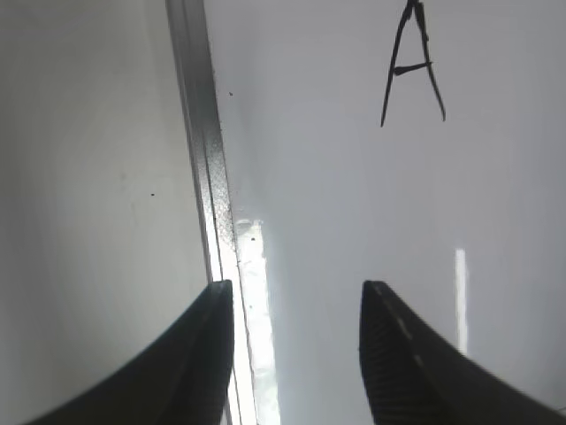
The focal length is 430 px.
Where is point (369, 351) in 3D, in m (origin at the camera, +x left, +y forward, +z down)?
(-0.021, 0.108, 0.038)

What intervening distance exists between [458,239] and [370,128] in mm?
106

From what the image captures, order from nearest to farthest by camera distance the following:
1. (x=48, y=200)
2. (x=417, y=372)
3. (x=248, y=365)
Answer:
(x=417, y=372), (x=48, y=200), (x=248, y=365)

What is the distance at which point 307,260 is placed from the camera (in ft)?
0.930

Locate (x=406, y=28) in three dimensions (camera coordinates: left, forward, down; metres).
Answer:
(-0.076, 0.271, -0.105)

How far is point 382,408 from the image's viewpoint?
0.321ft

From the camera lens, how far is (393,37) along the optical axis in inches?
10.63

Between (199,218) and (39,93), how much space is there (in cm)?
10.8

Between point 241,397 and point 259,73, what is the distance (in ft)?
0.677

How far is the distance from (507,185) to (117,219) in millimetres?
263

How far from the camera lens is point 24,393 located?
25.8 cm

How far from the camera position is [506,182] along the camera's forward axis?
0.312m

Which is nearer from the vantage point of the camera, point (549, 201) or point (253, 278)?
point (253, 278)

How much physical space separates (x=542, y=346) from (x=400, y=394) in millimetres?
332

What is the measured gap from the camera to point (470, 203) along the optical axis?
0.307m

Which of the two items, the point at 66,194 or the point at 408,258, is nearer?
the point at 66,194

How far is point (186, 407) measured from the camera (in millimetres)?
70

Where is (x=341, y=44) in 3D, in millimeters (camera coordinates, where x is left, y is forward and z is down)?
(-35, 262, -92)

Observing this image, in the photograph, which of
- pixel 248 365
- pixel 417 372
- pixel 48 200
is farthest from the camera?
pixel 248 365

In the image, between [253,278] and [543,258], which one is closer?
[253,278]

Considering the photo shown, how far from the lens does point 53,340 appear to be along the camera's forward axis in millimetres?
257

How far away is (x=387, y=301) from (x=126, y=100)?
19.6cm

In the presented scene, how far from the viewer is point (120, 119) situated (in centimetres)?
24.3
